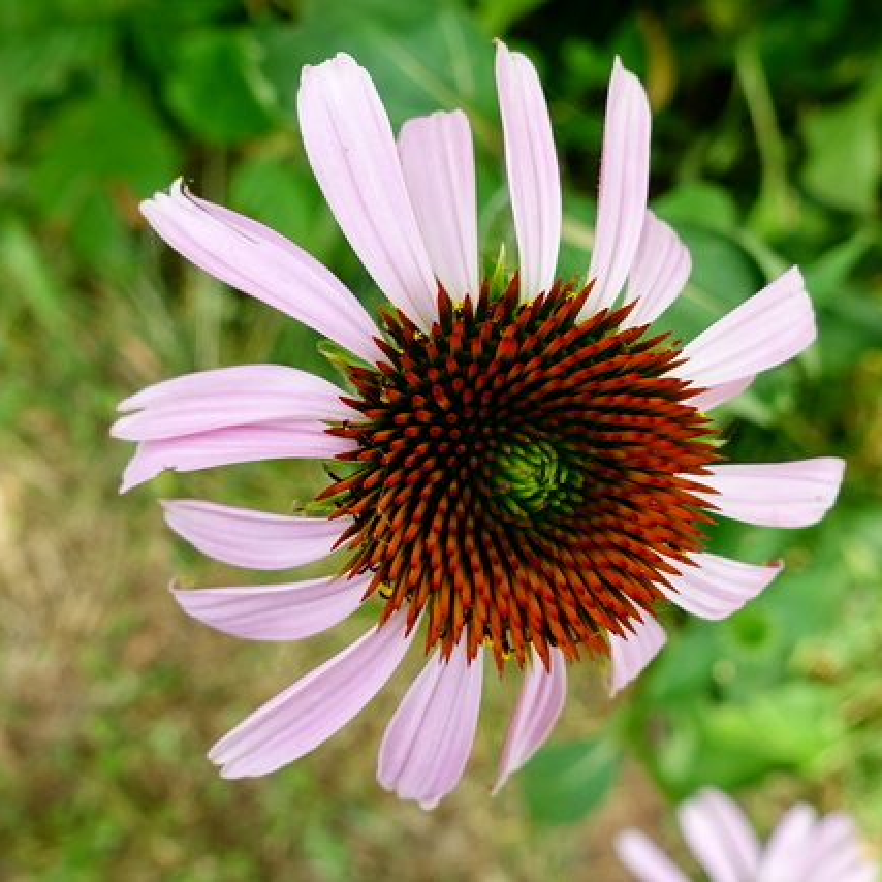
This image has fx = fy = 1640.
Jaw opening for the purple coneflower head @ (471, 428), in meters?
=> Approximately 0.065 m
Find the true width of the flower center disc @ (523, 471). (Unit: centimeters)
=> Approximately 3.3 cm
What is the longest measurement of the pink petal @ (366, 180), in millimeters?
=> Approximately 22 mm
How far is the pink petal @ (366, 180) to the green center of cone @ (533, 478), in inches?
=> Approximately 1.1 in
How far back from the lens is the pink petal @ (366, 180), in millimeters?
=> Approximately 134 mm
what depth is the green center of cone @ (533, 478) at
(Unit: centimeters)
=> Approximately 14.2 cm
